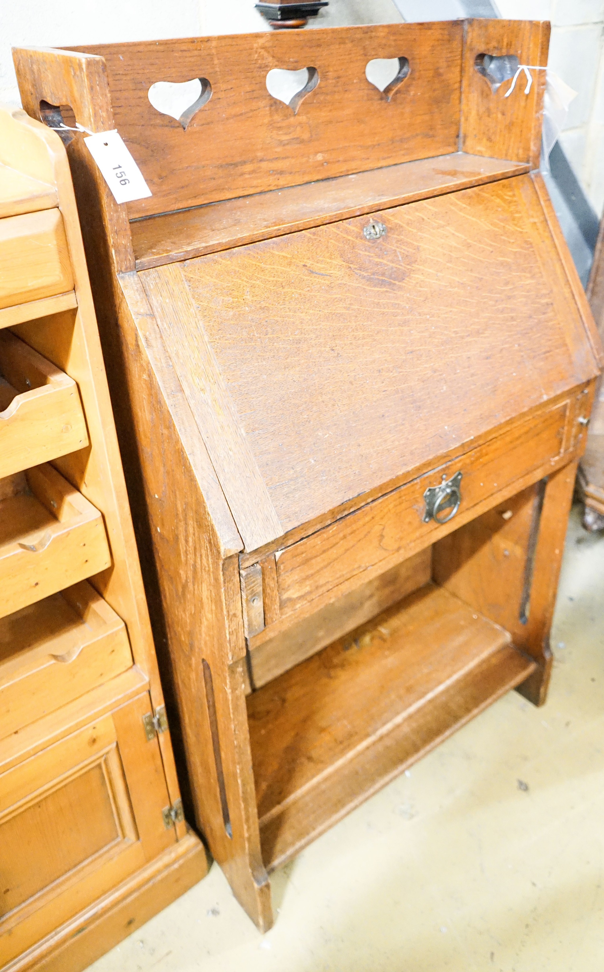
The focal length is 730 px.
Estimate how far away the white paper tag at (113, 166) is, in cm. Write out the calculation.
Edge pixels: (99, 132), (136, 199)
Actual size ≈ 9.3 cm
Apparent size = sqrt((136 - 99)^2 + (199 - 132)^2) = 77 px
Depth = focal length * actual size / apparent size = 730 * 9.3 / 77 = 88.2 cm
